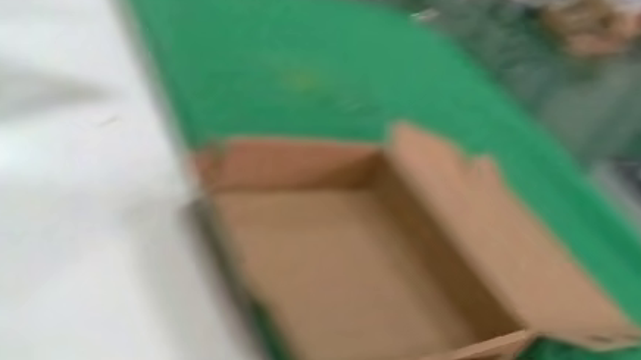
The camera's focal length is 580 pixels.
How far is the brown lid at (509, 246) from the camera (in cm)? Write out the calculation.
Real span ≈ 31.2 cm
Endpoints: (401, 125), (603, 350)
Span in the image = √((603 - 401)² + (350 - 125)²) = 302 px
Depth = focal length · real span / span in the image = 580 · 31.2 / 302 = 59.9 cm
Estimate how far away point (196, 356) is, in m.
0.39
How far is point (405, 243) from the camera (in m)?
0.56
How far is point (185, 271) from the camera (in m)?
0.44
